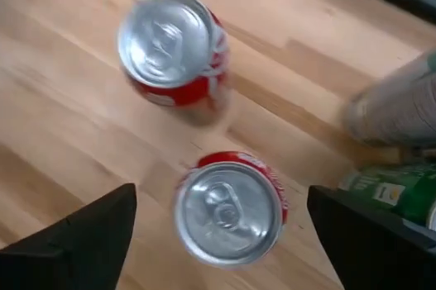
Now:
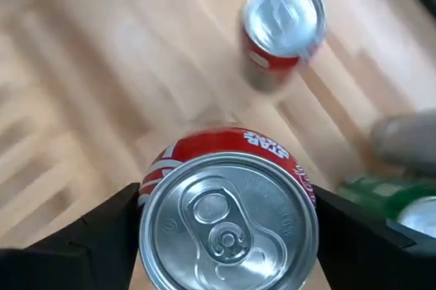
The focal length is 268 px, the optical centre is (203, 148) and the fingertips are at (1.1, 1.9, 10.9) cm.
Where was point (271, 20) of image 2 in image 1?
[151, 48]
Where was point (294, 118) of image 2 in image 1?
[250, 140]
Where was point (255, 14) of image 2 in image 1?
[130, 48]
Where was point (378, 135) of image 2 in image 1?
[350, 121]
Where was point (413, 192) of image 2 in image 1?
[427, 185]
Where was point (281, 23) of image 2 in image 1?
[163, 46]
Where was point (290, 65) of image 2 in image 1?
[204, 91]
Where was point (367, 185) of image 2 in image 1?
[366, 191]
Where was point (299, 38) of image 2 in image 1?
[192, 55]
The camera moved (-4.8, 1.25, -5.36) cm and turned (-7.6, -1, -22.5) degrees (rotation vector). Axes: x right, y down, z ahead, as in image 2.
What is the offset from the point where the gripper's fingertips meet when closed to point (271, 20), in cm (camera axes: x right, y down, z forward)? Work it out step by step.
In image 1: (151, 48)
Lens distortion: small
Corrected for the turn = (151, 48) rotated by (7.6, 1, 22.5) degrees = (205, -6)
Disparity in x = 205 - 271 = -66 px
Pixels from centre = 205 - 203 = 2 px
Depth = (focal length · move right - pixels from centre · move ahead) / disparity = (268 · (-4.8) - 2 · (-5.36)) / (-66) = (-1286.4 - (-10.72)) / (-66) = -1275.68 / (-66) = 19.3 cm
Right of the camera = (x - centre x) · depth / focal length = (271 - 203) · 19.3 / 268 = 4.9 cm
Down from the camera = (y - centre y) · depth / focal length = (20 - 148) · 19.3 / 268 = -9.2 cm
From the fingertips = (right, down, depth) - fingertips = (4.9, -9.2, 19.3) - (1.1, 1.9, 10.9) = (3.8, -11.1, 8.4) cm
Is that point where the fingertips would close? no
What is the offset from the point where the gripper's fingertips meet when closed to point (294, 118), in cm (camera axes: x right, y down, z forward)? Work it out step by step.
In image 1: (250, 140)
Lens distortion: small
Corrected for the turn = (250, 140) rotated by (7.6, 1, 22.5) degrees = (262, 125)
Disparity in x = 262 - 294 = -32 px
Pixels from centre = 262 - 203 = 59 px
Depth = (focal length · move right - pixels from centre · move ahead) / disparity = (268 · (-4.8) - 59 · (-5.36)) / (-32) = (-1286.4 - (-316.24)) / (-32) = -970.16 / (-32) = 30.3 cm
Right of the camera = (x - centre x) · depth / focal length = (294 - 203) · 30.3 / 268 = 10.3 cm
Down from the camera = (y - centre y) · depth / focal length = (118 - 148) · 30.3 / 268 = -3.4 cm
From the fingertips = (right, down, depth) - fingertips = (10.3, -3.4, 30.3) - (1.1, 1.9, 10.9) = (9.2, -5.3, 19.4) cm
Is that point where the fingertips would close? no
